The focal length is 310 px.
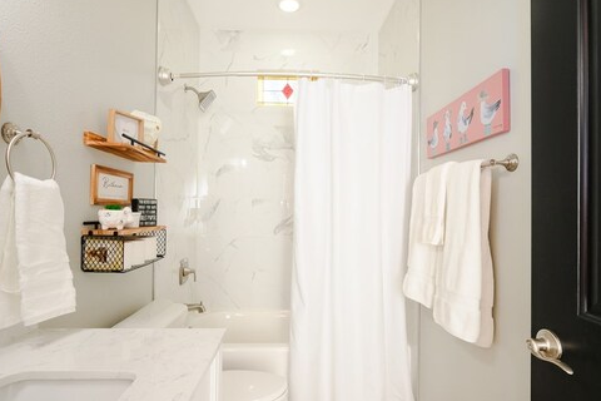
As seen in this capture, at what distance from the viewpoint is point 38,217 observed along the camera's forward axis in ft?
2.57

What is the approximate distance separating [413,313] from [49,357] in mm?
1646

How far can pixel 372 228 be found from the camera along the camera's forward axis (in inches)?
64.2

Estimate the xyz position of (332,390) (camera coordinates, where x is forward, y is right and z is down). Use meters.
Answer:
(1.60, 0.16, 0.99)

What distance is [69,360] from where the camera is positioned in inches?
27.7

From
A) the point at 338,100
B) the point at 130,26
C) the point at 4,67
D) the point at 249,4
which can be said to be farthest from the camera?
the point at 249,4

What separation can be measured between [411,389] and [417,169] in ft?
3.91

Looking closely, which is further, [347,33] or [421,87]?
[347,33]

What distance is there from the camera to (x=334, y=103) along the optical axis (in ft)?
5.49

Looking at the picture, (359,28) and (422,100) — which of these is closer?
(422,100)

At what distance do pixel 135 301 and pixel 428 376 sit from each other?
1.51 metres

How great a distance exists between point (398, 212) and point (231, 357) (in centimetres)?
117

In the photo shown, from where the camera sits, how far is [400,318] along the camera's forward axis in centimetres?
165

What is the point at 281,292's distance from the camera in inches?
94.0

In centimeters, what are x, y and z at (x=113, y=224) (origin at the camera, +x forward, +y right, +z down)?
(109, -67, 9)

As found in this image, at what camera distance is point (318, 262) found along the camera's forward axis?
1600 millimetres

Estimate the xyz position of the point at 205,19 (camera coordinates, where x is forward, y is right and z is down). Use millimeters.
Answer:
(2332, -701, -1331)

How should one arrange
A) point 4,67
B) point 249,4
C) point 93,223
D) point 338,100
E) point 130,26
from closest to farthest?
point 4,67
point 93,223
point 130,26
point 338,100
point 249,4

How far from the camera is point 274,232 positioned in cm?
242

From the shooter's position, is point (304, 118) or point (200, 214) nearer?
point (304, 118)

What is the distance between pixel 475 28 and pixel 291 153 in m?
1.44

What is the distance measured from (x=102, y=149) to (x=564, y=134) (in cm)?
138

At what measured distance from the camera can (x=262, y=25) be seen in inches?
95.0
